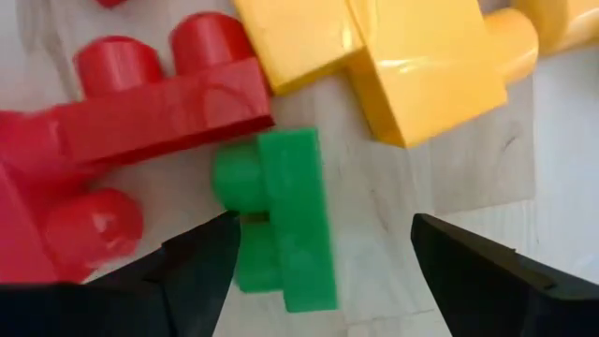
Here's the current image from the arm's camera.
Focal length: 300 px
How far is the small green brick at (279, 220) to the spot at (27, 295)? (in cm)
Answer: My estimate is 7cm.
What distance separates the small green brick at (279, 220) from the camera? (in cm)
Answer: 10cm.
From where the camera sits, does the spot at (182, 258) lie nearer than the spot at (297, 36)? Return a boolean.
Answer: true
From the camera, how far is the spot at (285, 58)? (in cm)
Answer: Its depth is about 9cm.
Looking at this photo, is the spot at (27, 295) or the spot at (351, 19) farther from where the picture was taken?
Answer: Probably the spot at (351, 19).
